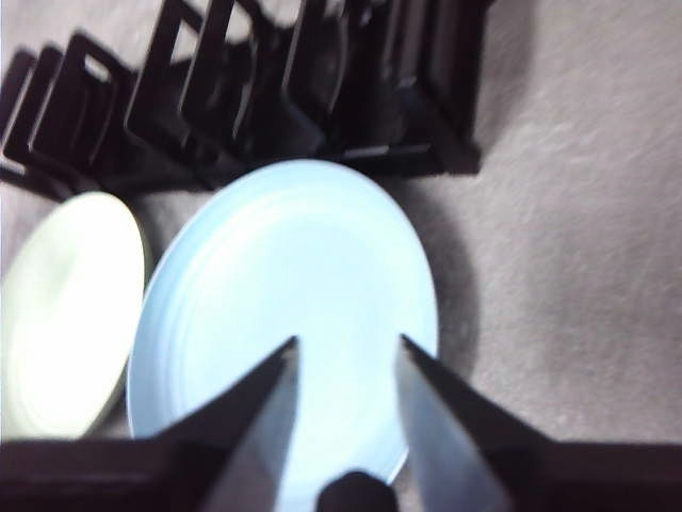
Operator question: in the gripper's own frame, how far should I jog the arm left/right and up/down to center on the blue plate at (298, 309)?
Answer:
29 mm left, 58 mm down
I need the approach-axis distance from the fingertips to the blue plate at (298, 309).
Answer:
132 mm
